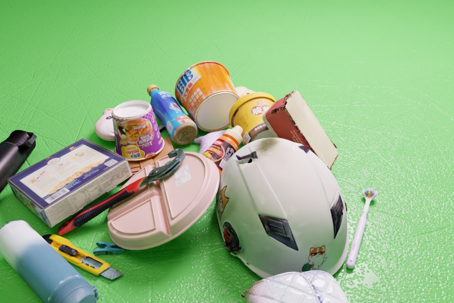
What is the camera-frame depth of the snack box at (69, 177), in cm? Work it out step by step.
Opposite edges: (27, 207), (117, 153)
True span parallel to the image plane ≈ 20.9 cm
Apparent span = √((117 − 27)² + (207 − 153)²) = 105 px
Focal length ≈ 390 px
Distance = focal length × true span ÷ apparent span = 390 × 20.9 ÷ 105 = 77.6 cm
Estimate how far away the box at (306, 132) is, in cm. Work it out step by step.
Opposite edges: (281, 98), (329, 169)
True span parallel to the image plane ≈ 17.3 cm
Apparent span = √((329 − 281)² + (169 − 98)²) = 86 px
Distance = focal length × true span ÷ apparent span = 390 × 17.3 ÷ 86 = 78.5 cm
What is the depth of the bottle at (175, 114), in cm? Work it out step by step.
Opposite edges: (148, 85), (191, 141)
True span parallel to the image plane ≈ 17.3 cm
Apparent span = √((191 − 148)² + (141 − 85)²) = 71 px
Distance = focal length × true span ÷ apparent span = 390 × 17.3 ÷ 71 = 95.0 cm
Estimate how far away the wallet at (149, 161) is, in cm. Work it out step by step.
Opposite edges: (131, 170), (172, 143)
True span parallel to the image plane ≈ 10.7 cm
Apparent span = √((172 − 131)² + (170 − 143)²) = 49 px
Distance = focal length × true span ÷ apparent span = 390 × 10.7 ÷ 49 = 85.2 cm
